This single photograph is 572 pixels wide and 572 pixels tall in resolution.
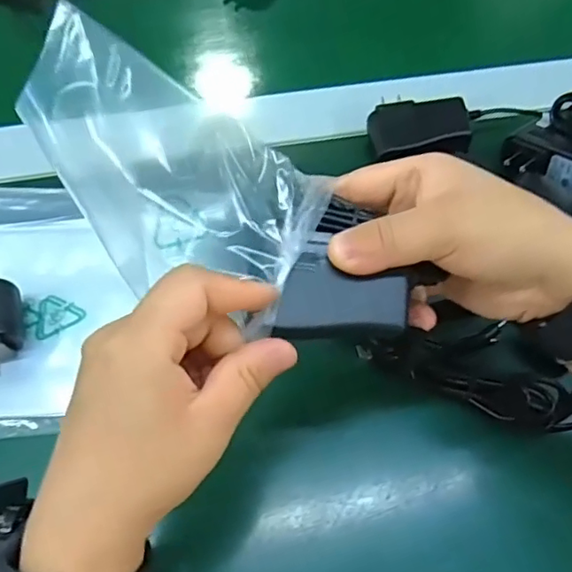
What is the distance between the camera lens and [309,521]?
0.316m

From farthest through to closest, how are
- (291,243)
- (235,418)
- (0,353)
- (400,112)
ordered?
(400,112), (0,353), (291,243), (235,418)

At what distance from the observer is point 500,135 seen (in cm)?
43.8

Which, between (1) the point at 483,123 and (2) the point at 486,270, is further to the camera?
(1) the point at 483,123

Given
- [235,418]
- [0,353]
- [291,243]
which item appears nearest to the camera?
[235,418]

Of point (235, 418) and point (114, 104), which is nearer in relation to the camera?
point (235, 418)

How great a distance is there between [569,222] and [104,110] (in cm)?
21.1

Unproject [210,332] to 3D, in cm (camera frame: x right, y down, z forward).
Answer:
(-3.1, 2.1, 23.6)

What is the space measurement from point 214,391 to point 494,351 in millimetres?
217

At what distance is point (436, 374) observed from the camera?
1.121 ft

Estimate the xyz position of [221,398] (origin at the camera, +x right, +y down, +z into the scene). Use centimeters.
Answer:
(-2.5, 4.6, 21.8)

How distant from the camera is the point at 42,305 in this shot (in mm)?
386

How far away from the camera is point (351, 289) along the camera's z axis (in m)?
0.246

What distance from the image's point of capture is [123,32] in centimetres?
61.1

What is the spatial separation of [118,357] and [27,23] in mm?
495

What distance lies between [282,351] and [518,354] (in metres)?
0.193

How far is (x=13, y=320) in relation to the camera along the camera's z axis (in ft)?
1.184

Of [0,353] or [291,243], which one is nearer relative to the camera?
[291,243]

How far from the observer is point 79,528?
0.192 m

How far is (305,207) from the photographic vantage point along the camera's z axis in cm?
25.6

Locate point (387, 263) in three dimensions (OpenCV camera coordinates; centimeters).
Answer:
(4.3, -0.8, 23.7)

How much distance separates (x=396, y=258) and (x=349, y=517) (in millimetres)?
169

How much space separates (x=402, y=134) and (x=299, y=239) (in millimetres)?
227
